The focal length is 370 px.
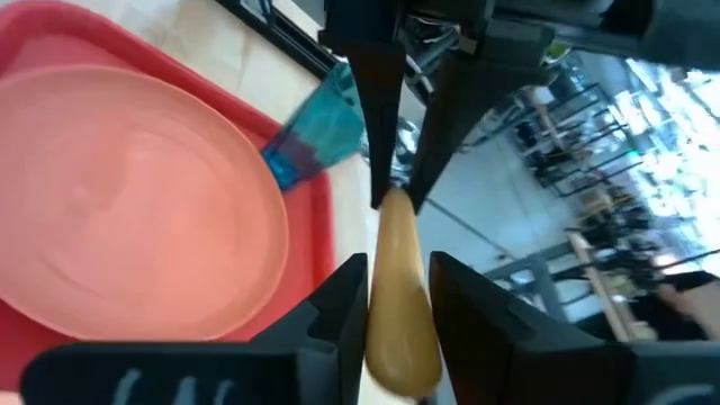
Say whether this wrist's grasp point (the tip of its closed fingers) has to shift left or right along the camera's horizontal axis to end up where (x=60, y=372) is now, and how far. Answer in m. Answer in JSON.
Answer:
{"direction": "left", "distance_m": 0.040}

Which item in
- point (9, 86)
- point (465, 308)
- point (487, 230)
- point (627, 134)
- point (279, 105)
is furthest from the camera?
point (627, 134)

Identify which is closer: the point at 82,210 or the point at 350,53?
the point at 350,53

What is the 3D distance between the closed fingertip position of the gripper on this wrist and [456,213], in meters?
2.97

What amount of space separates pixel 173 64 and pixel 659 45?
0.41m

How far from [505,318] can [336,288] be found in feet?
0.11

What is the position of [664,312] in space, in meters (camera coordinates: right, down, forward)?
(1.950, 0.698, 2.321)

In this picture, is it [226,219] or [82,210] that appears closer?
[82,210]

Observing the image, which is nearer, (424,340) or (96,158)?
(424,340)

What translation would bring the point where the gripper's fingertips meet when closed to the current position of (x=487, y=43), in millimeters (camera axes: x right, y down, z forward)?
(31, -72, 11)

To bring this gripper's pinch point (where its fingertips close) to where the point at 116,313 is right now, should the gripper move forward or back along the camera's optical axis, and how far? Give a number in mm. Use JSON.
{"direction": "forward", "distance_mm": 137}

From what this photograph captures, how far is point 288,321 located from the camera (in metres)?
0.06

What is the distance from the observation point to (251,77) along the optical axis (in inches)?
20.05

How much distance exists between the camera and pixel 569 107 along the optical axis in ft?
13.87

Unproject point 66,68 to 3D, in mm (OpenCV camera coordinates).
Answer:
(-228, -105, 278)

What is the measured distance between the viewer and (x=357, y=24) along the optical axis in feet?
0.38

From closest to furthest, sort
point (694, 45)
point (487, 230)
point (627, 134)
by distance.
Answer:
point (694, 45) → point (487, 230) → point (627, 134)

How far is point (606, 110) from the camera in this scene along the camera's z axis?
4134mm

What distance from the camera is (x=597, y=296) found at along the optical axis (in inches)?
96.69

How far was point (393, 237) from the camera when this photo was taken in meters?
0.12

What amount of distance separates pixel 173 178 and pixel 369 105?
0.27 metres

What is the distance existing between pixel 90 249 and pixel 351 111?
0.24 meters

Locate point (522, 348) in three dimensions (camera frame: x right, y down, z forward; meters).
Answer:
(0.025, 0.022, 0.056)

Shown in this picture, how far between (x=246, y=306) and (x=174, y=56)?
0.30 metres

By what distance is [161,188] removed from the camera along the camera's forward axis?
0.32 meters

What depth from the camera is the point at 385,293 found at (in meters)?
0.10
